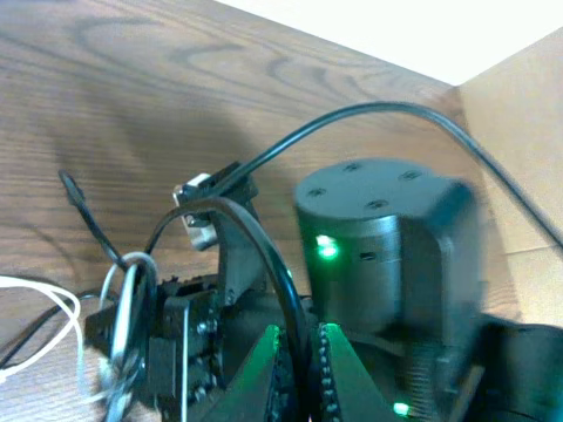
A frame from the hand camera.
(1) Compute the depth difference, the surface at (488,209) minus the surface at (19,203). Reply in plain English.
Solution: Relative to the camera, the surface at (488,209) is deeper than the surface at (19,203) by 0.486 m.
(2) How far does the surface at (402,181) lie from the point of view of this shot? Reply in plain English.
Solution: From the look of it, the surface at (402,181) is 0.146 m from the camera.
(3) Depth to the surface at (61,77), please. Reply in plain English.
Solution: The surface at (61,77) is at a depth of 0.373 m.
